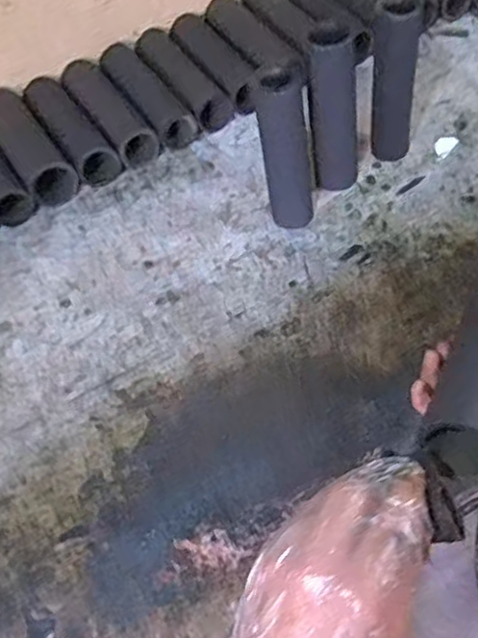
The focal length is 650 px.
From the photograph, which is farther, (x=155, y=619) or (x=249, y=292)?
(x=249, y=292)

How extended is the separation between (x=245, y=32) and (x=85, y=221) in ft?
1.100

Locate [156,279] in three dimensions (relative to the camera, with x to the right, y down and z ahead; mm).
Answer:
(-91, -41, 753)

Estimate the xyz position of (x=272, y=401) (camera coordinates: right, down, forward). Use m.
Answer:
(0.034, 0.083, 0.631)

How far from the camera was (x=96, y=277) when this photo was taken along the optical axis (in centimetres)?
76.8

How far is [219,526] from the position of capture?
21.94 inches

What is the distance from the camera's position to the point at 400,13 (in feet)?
2.201

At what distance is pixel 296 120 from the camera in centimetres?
65.8

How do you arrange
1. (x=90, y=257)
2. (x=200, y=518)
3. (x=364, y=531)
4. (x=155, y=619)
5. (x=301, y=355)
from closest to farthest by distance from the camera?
1. (x=364, y=531)
2. (x=155, y=619)
3. (x=200, y=518)
4. (x=301, y=355)
5. (x=90, y=257)

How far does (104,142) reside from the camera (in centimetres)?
84.2

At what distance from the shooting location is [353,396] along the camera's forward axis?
61.8 centimetres

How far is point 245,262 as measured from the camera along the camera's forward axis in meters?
0.749

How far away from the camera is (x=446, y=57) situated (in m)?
0.885

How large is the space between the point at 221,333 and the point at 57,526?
248 millimetres

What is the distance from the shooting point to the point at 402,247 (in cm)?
72.4

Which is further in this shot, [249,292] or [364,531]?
[249,292]

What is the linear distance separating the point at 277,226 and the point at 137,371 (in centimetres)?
23.9

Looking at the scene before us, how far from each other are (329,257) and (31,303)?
1.109ft

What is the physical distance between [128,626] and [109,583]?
0.138 ft

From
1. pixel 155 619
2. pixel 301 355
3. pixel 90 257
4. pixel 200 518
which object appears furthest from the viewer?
pixel 90 257

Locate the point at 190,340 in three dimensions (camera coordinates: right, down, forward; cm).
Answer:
(-4.9, 2.5, 68.8)

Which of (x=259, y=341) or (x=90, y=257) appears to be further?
(x=90, y=257)

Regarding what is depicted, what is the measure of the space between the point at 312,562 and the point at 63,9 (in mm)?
814
